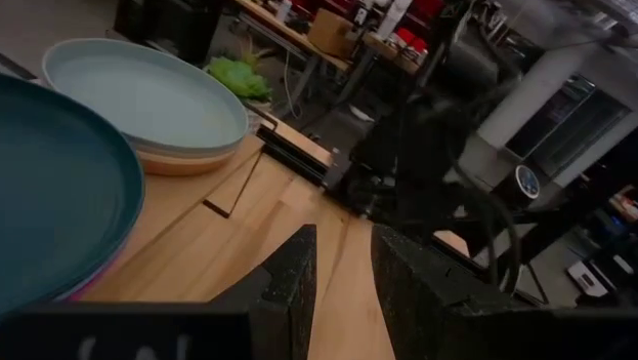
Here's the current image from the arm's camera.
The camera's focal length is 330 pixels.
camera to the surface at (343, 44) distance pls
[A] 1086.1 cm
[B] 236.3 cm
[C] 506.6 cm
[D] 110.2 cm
[B]
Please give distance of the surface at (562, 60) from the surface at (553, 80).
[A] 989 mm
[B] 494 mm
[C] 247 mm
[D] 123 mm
[C]
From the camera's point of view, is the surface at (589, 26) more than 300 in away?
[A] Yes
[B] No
[B]
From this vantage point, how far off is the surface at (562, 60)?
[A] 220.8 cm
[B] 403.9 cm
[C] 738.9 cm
[B]
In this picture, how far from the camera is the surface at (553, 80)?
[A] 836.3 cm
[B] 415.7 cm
[B]
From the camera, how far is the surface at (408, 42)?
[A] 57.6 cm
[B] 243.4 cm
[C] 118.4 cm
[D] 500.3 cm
[B]
